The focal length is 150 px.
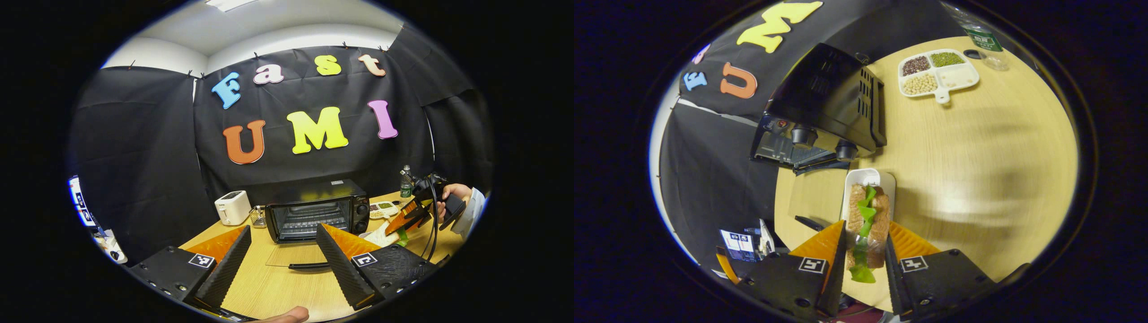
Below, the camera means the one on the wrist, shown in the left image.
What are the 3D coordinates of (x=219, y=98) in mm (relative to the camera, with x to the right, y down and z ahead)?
(-530, -605, 954)

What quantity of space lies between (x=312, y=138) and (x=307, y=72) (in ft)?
1.894

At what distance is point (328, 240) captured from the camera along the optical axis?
104mm

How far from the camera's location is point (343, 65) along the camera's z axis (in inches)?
29.75

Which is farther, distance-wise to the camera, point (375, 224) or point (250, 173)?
point (250, 173)

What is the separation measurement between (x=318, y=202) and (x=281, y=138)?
0.578m

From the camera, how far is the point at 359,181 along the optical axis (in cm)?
76.7

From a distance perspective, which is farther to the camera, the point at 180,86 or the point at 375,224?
the point at 180,86

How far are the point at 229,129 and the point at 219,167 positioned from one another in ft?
1.034

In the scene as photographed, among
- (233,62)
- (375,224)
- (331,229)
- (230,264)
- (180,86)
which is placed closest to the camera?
(230,264)

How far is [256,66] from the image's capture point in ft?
2.944

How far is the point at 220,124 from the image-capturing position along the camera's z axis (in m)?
0.947

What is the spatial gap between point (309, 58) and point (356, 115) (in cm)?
62.9

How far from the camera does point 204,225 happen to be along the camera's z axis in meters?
0.837

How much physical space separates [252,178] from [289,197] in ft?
1.589

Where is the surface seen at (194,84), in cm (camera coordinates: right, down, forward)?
(-82.7, -83.5, 92.4)

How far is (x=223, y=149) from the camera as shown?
93.4cm

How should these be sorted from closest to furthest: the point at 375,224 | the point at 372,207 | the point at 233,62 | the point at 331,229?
the point at 331,229
the point at 375,224
the point at 372,207
the point at 233,62

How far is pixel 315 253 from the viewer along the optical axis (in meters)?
0.357

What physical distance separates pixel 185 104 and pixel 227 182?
2.535 ft

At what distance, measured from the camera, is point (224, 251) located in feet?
0.271

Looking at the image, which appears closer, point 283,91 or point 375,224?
point 375,224

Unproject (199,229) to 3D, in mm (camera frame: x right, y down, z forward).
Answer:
(-619, 523, 794)
